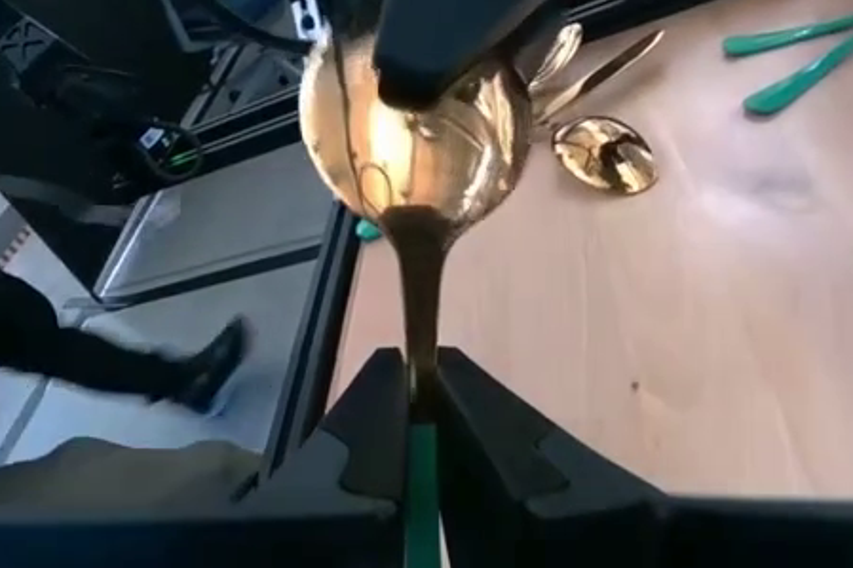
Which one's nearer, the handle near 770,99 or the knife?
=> the handle
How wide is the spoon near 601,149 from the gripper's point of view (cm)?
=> 4.0 centimeters
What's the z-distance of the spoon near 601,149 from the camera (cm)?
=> 34.4 centimeters
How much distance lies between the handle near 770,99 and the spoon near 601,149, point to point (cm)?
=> 8.6 centimeters
